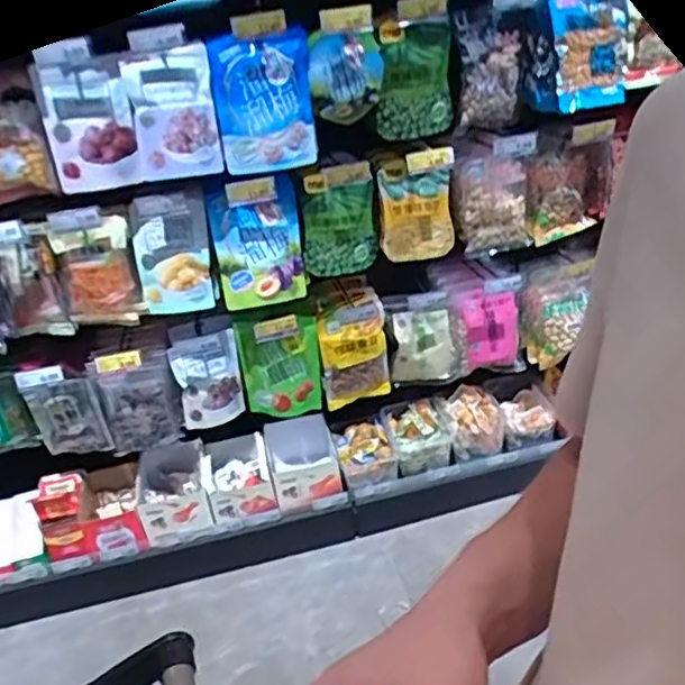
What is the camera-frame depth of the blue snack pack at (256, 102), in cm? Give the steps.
Edges: (254, 38), (270, 173)
Physical size across the view ≈ 27.2 cm
Size in the image = √((270 - 254)² + (173 - 38)²) = 136 px
Focal length ≈ 670 px
Distance = focal length × physical size / size in the image = 670 × 27.2 / 136 = 134.0 cm
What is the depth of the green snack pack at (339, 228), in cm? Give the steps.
Edges: (338, 186), (338, 276)
Physical size across the view ≈ 21.2 cm
Size in the image = 276 - 186 = 90 px
Distance = focal length × physical size / size in the image = 670 × 21.2 / 90 = 157.8 cm
